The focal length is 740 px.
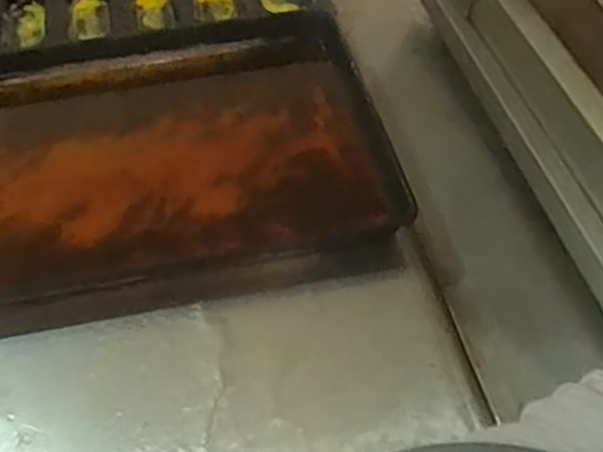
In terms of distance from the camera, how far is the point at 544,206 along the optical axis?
0.868 m

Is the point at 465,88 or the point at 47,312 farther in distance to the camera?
the point at 465,88

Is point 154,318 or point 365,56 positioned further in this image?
point 365,56

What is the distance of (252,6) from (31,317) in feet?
1.940

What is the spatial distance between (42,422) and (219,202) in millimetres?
309

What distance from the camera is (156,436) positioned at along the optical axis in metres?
0.674

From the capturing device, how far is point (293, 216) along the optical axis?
0.840 metres

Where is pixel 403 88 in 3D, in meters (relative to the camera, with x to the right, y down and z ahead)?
(0.142, -0.191, 1.029)

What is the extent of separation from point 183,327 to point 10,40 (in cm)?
58.0

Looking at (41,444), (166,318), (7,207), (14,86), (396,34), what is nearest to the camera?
(41,444)

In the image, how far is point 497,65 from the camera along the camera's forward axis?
96.6cm

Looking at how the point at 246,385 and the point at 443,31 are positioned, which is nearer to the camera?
the point at 246,385

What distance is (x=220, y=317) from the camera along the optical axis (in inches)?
29.84

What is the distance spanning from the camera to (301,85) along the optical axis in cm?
100.6

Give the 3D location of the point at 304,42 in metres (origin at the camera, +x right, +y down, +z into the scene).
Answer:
(0.004, -0.261, 1.047)

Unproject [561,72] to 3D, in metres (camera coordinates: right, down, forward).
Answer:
(0.291, -0.172, 0.833)

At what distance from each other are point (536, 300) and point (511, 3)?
0.379 metres

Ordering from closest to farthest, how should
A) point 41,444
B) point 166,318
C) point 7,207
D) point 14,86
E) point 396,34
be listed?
point 41,444
point 166,318
point 7,207
point 14,86
point 396,34

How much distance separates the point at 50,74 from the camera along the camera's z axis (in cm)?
101.8

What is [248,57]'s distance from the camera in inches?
41.33

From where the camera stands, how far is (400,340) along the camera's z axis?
0.756 meters

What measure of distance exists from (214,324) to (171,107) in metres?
0.365

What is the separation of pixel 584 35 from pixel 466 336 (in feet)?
1.110
